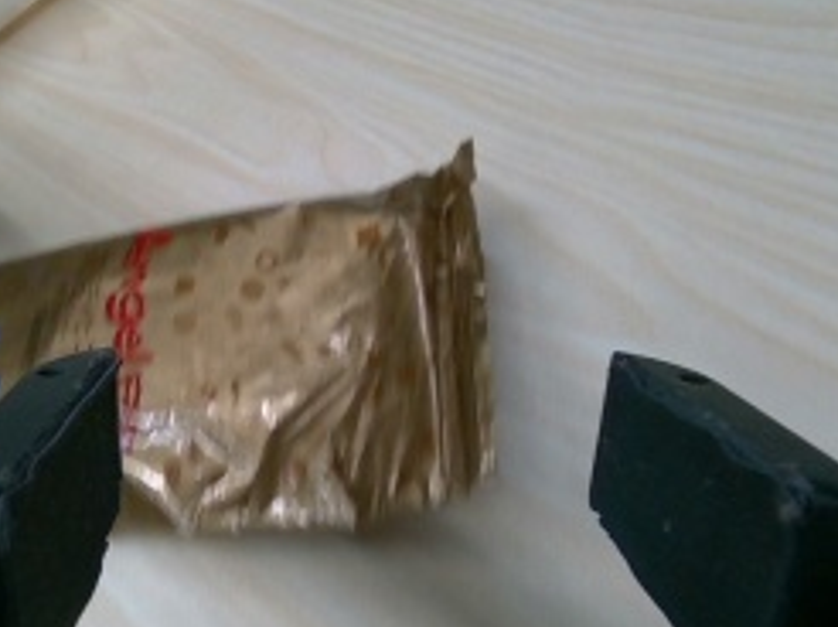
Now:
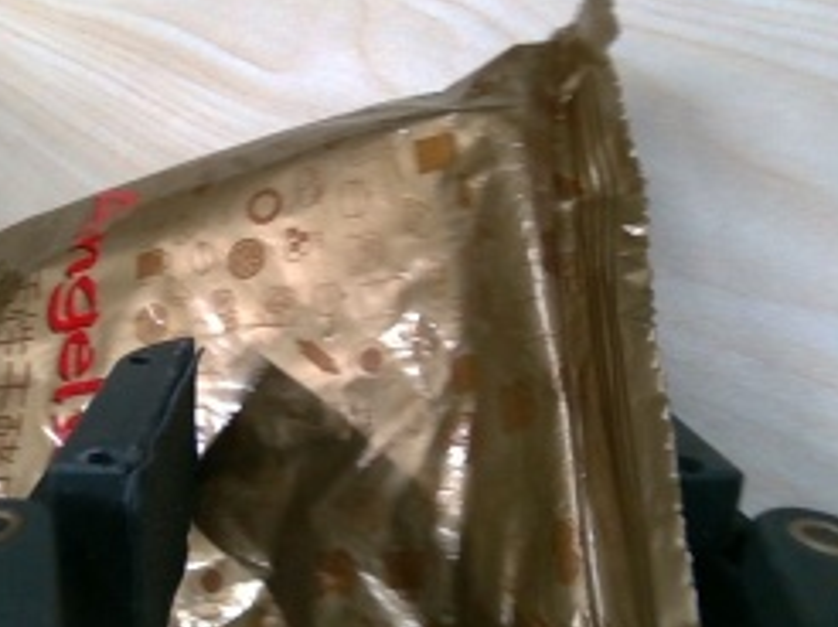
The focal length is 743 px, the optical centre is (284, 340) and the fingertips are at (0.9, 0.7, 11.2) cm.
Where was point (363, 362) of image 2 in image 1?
[318, 356]
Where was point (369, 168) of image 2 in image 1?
[330, 243]
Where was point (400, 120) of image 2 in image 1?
[348, 214]
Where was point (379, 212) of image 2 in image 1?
[333, 269]
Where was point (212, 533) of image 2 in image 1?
[221, 443]
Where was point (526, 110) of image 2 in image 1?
[421, 215]
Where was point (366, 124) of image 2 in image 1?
[328, 214]
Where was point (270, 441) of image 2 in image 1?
[259, 397]
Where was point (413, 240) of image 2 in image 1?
[351, 286]
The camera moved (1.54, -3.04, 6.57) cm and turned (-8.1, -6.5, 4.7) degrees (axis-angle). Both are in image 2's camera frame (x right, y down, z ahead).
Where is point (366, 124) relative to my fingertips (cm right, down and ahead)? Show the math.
Same point in image 1: (328, 214)
Lens distortion: small
With the camera's turn undone = (328, 214) rotated by (8.1, 6.5, -4.7) degrees = (401, 93)
Parallax in x = 401 - 366 = 35 px
Pixels from centre = 401 - 284 = 117 px
Depth = (focal length * move right - pixels from centre * move ahead) / parallax = (743 * 1.54 - 117 * 6.57) / 35 = (1144.22 - 768.69) / 35 = 375.53 / 35 = 10.7 cm
Right of the camera = (x - centre x) * depth / focal length = (366 - 284) * 10.7 / 743 = 1.2 cm
Down from the camera = (y - centre y) * depth / focal length = (124 - 340) * 10.7 / 743 = -3.1 cm
From the fingertips = (right, down, depth) - fingertips = (1.2, -3.1, 10.7) - (0.9, 0.7, 11.2) = (0.3, -3.8, -0.5) cm
Would the fingertips close on that exact spot? no
